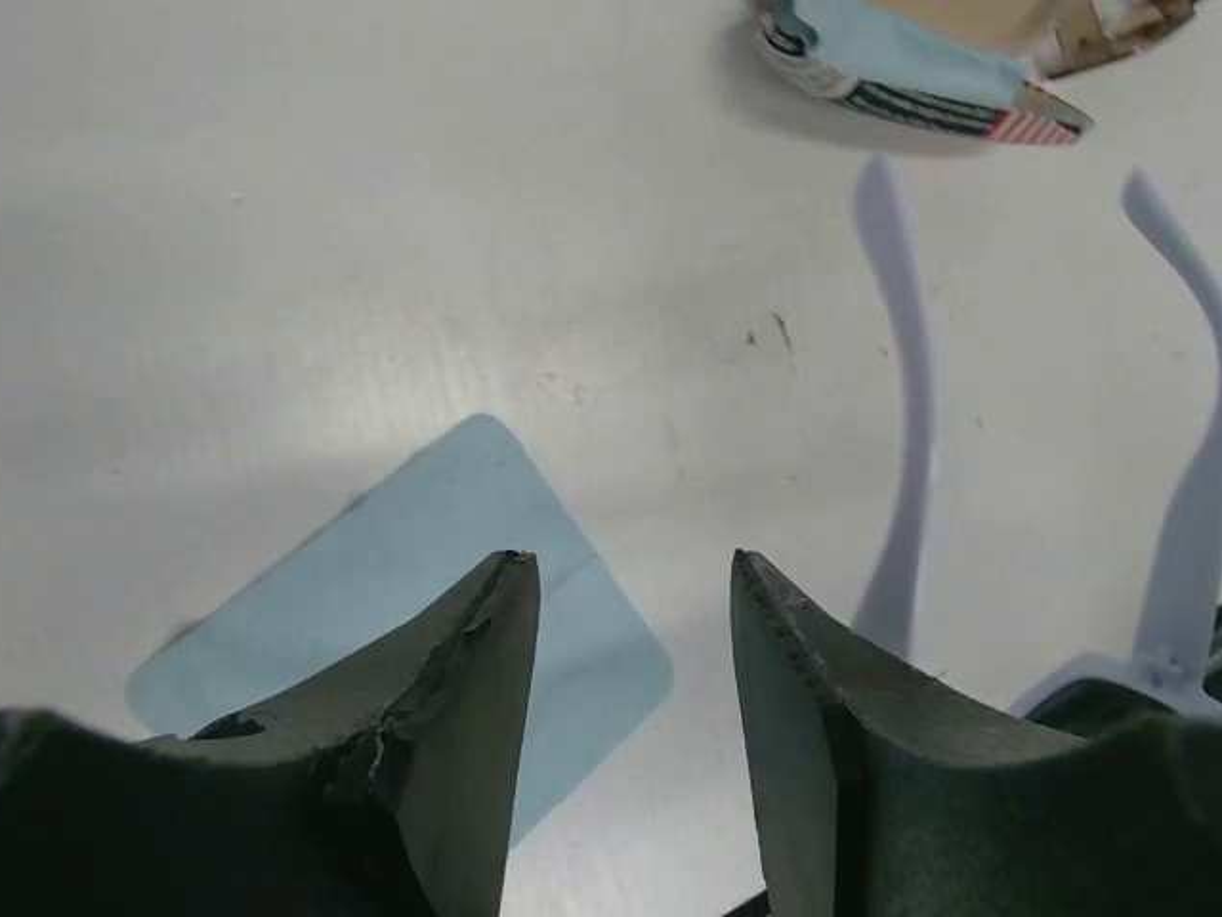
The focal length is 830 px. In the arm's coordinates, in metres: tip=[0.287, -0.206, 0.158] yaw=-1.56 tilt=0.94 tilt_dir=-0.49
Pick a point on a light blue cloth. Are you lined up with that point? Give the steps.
Light blue cloth: at (468, 505)
Spot straight below the gripper: (399, 490)
Offset right in the image ≈ 0.023 m
Offset up in the image ≈ -0.006 m
Image right, in the arm's axes = (cos(yaw), sin(yaw)) = (cos(-1.56), sin(-1.56)) = (0.011, -1.000)
Image up, in the arm's axes = (-sin(yaw), cos(yaw)) = (1.000, 0.011)
Move = offset right · image right + offset up · image up = 0.023 · (0.011, -1.000) + (-0.006) · (1.000, 0.011) = (-0.006, -0.023) m
Target = tip + move = (0.287, -0.206) + (-0.006, -0.023) = (0.281, -0.229) m
Length of the move = √((-0.006)² + (-0.023)²) = 0.024 m
Lined up (within 0.02 m)? 0.024 ≥ 0.02, so no
